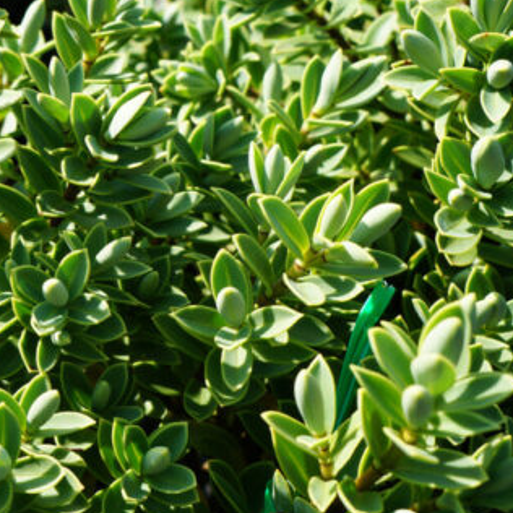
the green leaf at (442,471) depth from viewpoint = 11 inches
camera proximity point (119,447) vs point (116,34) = point (119,447)
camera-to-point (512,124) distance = 14 inches
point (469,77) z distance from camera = 14 inches
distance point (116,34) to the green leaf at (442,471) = 7 inches
